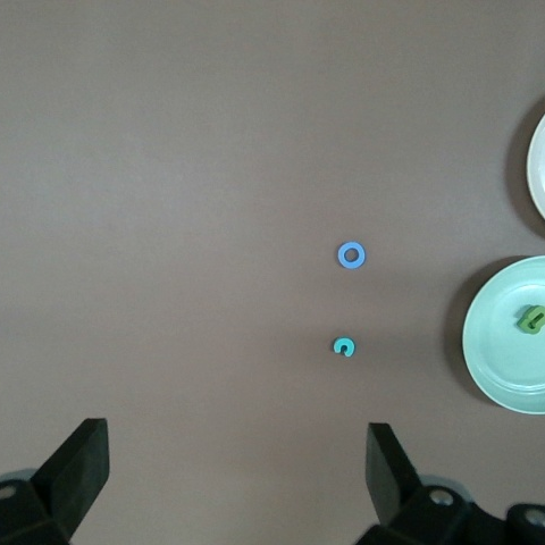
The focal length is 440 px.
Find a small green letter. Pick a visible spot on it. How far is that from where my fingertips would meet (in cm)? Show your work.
Where the fingertips would meet: at (238, 443), depth ≈ 16.4 cm
Small green letter: at (536, 317), depth ≈ 54.1 cm
Forward = object depth − fingertip depth = 54.1 − 16.4 = 37.7 cm
Right of the fingertips ≈ 34.6 cm
Down from the fingertips ≈ -1.3 cm
Distance = √(forward² + right² + down²) = √(37.7² + 34.6² + (-1.3)²) = 51.2 cm
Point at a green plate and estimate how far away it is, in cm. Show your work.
Location: (523, 369)
Edges: (544, 257), (544, 413)
Size in the image = 413 − 257 = 156 px
Physical size ≈ 19.7 cm
Distance from the camera = focal length × physical size / size in the image = 440 × 19.7 / 156 = 55.6 cm
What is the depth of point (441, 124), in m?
0.529
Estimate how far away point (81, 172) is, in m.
0.538
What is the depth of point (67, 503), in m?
0.120
